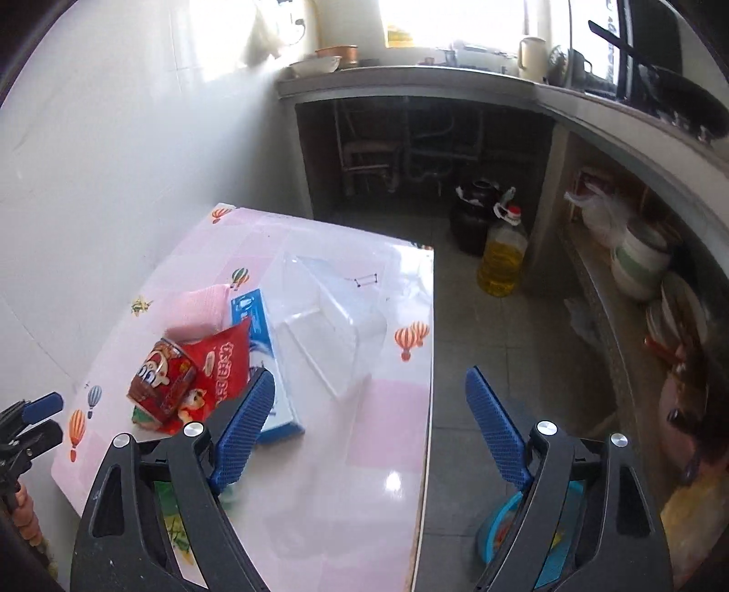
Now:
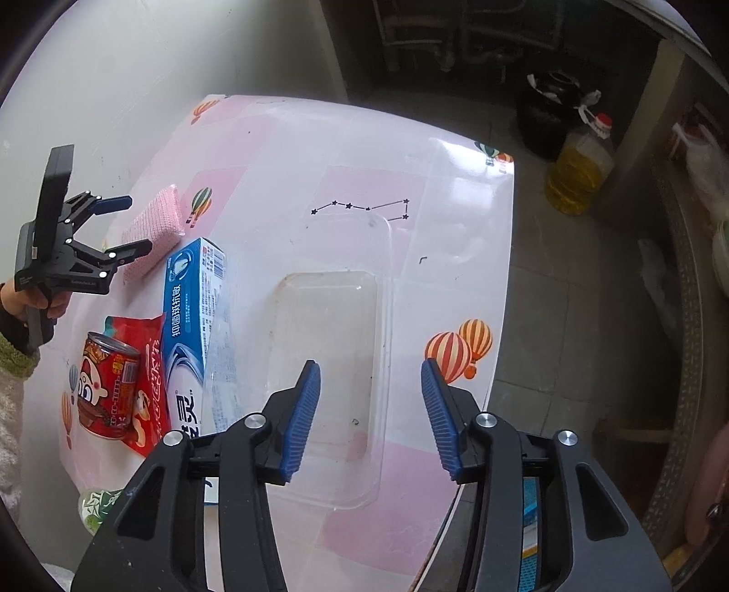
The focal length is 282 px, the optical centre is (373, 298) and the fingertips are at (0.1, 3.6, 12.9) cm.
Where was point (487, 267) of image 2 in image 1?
[421, 299]
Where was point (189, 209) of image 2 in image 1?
[230, 280]
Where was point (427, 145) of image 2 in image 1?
[383, 246]
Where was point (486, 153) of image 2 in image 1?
[417, 247]
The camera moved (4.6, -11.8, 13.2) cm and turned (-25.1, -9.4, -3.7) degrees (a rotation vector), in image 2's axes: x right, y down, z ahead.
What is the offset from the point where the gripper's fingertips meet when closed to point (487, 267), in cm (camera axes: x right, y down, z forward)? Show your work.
Same point in image 1: (421, 299)
Lens distortion: small
Corrected for the turn = (421, 299) rotated by (25.1, 9.4, 3.7) degrees = (483, 169)
Disparity in y = 169 − 267 = -98 px
Pixels from centre = 169 − 298 = -129 px
Depth = (focal length × move down − pixels from centre × move ahead) ÷ disparity = (282 × (-11.8) − (-129) × 13.2) ÷ (-98) = (-3327.6 − (-1702.8)) ÷ (-98) = -1624.8 ÷ (-98) = 16.6 cm
Right of the camera ≈ 7.2 cm
Down from the camera ≈ -2.0 cm
From the fingertips = (right, down, depth) − fingertips = (7.2, -2.0, 16.6) − (0.1, 3.6, 12.9) = (7.1, -5.6, 3.7) cm
Between the fingers? no
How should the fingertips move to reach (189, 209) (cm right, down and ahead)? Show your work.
Same point in image 1: (230, 280)
Lens distortion: too large to triangulate
Depth ≈ 22.9 cm
Right of the camera ≈ -18.5 cm
Down from the camera ≈ -9.0 cm
From the fingertips = (right, down, depth) − fingertips = (-18.5, -9.0, 22.9) − (0.1, 3.6, 12.9) = (-18.6, -12.6, 10.0) cm
Between the fingers? no
